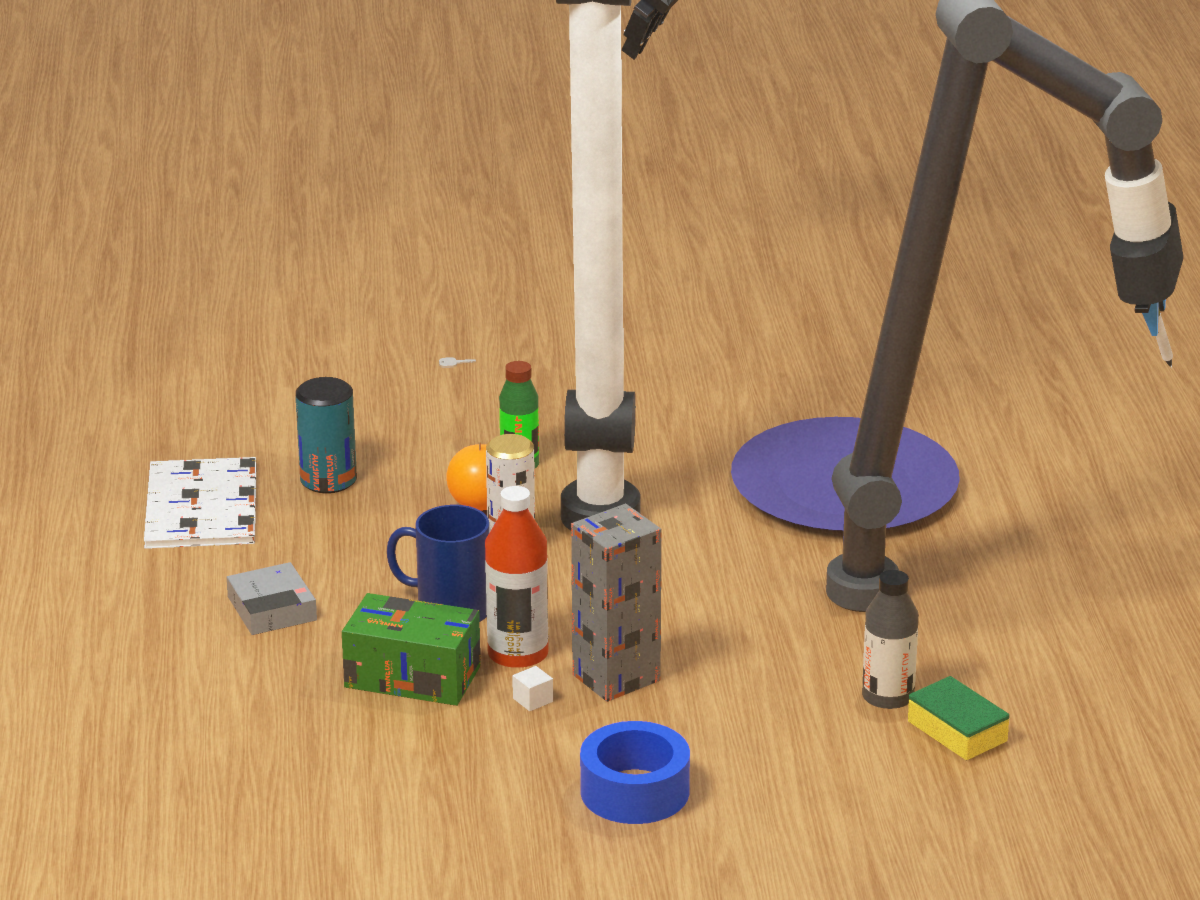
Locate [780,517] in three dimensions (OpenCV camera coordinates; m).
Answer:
(0.204, 0.076, 3.627)

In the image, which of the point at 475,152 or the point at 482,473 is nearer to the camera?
the point at 482,473

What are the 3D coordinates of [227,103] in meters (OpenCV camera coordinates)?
(-0.545, -0.507, 4.693)

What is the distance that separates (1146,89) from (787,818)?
1.912 m

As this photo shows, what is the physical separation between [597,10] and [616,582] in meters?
0.583

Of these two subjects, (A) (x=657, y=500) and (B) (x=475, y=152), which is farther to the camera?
(B) (x=475, y=152)

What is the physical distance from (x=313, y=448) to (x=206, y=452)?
179 mm

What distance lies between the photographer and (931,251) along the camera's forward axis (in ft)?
10.818

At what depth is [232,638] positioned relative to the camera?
3442mm

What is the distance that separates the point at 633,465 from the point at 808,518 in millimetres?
244

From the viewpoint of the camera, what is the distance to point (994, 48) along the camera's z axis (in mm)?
3188

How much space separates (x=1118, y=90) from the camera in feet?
10.659

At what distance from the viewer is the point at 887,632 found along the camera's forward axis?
3277mm

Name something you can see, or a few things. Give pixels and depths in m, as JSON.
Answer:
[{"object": "sponge", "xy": [958, 717], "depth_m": 3.248}, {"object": "block", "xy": [532, 688], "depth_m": 3.308}]

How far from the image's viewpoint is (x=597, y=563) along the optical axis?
10.715 ft

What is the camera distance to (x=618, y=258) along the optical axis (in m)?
3.453

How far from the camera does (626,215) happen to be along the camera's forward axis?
4358mm
